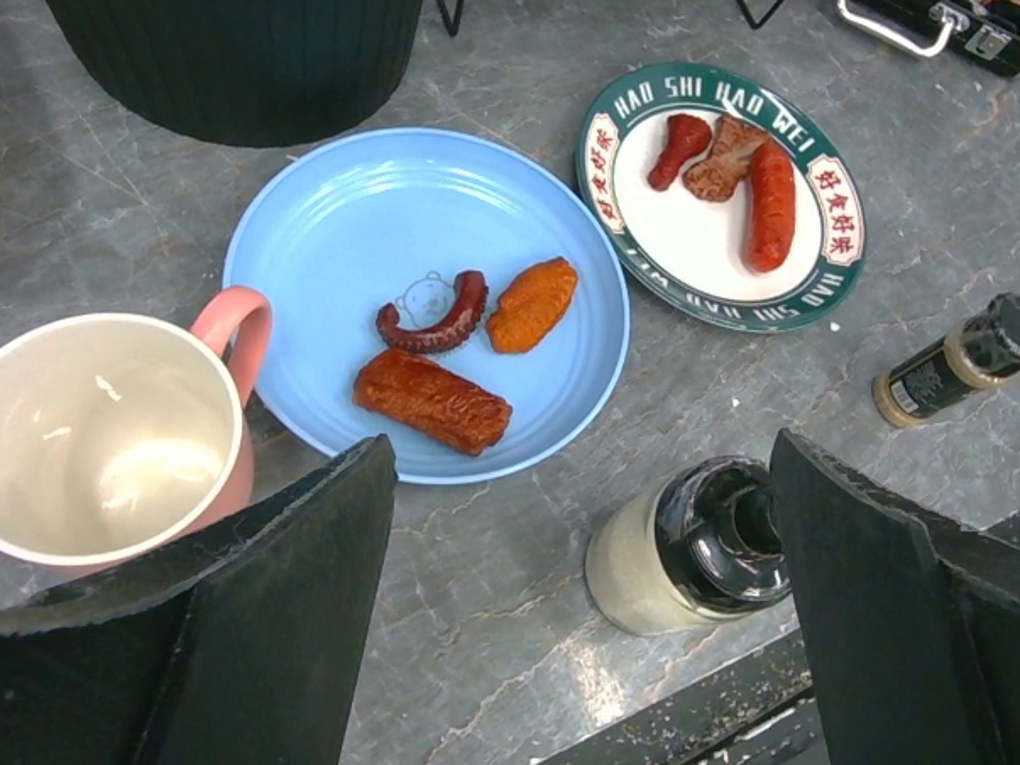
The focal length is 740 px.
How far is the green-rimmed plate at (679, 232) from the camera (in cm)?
46.4
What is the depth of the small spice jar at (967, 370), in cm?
40.4
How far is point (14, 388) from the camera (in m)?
0.231
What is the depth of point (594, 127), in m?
0.449
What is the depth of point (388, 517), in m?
0.145
